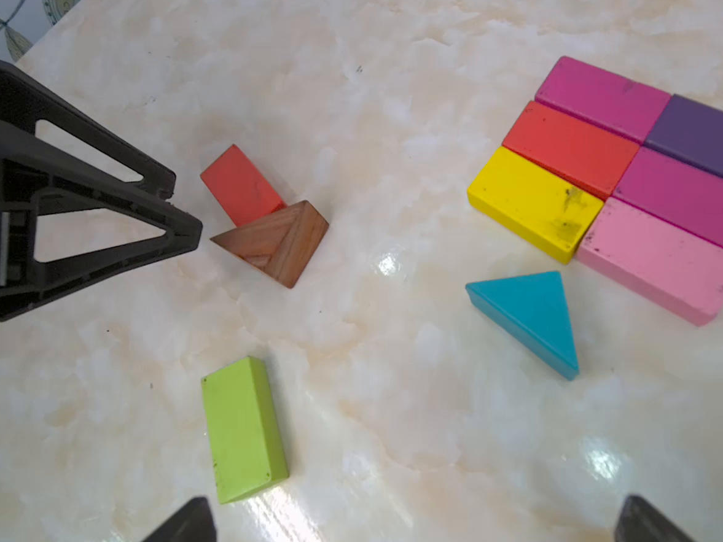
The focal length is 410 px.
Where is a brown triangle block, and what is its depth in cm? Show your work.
Pixel: (274, 243)
Edge pixels: (251, 264), (286, 207)
Apparent size = √((286 − 251)² + (264 − 207)²) = 67 px
Physical size ≈ 3.4 cm
Depth = focal length × physical size ÷ apparent size = 410 × 3.4 ÷ 67 = 20.8 cm
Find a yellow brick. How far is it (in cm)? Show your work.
Pixel: (532, 202)
Edge pixels: (483, 169), (584, 233)
Apparent size = √((584 − 483)² + (233 − 169)²) = 120 px
Physical size ≈ 5.9 cm
Depth = focal length × physical size ÷ apparent size = 410 × 5.9 ÷ 120 = 20.2 cm
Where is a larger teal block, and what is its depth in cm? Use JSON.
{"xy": [524, 302], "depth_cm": 17.4}
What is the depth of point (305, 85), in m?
0.284
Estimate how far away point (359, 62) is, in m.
0.279
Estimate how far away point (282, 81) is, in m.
0.290
